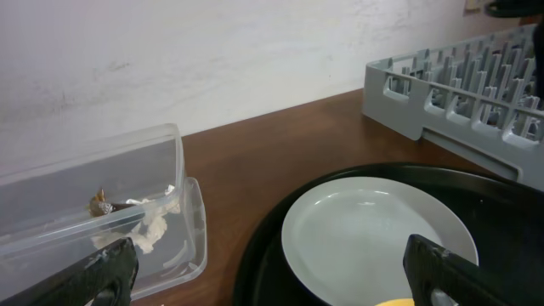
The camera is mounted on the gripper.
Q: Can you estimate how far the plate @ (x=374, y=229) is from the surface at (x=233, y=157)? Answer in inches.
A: 11.2 inches
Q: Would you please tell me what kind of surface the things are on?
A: A brown wooden tabletop
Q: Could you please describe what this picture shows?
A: A white plate rests on a dark round tray on a brown wooden surface, with a clear plastic container holding some crumpled scraps to the left and a grey plastic rack at the back right.
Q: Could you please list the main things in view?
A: Clear plastic container, white plate, dark round tray, grey rack, part of a yellow object, dark gripper fingers
